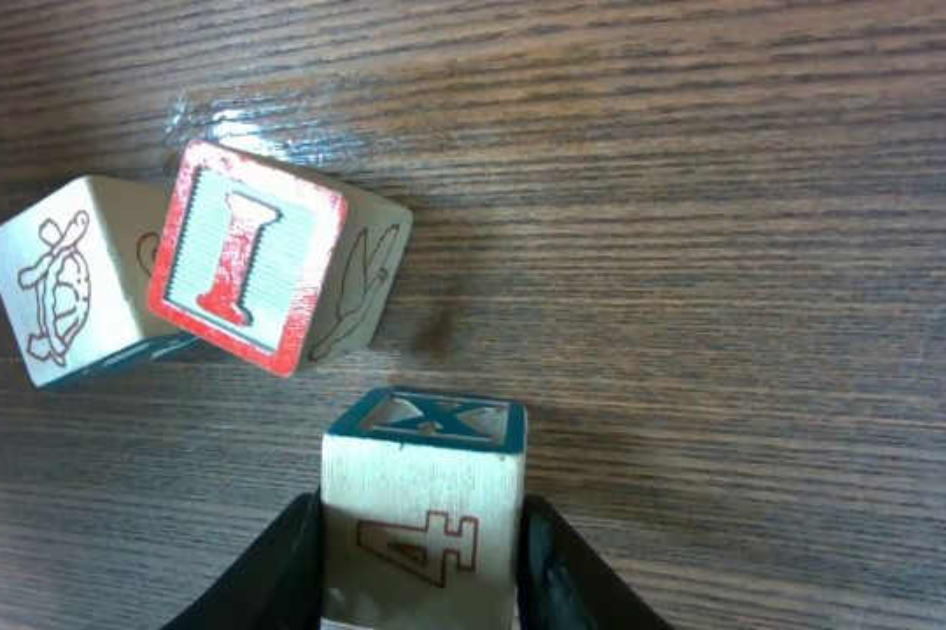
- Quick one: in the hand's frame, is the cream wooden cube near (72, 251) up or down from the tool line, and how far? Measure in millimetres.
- up: 40 mm
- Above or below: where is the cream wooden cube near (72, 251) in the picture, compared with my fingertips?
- above
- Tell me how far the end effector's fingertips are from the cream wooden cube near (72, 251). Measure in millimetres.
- 76 mm
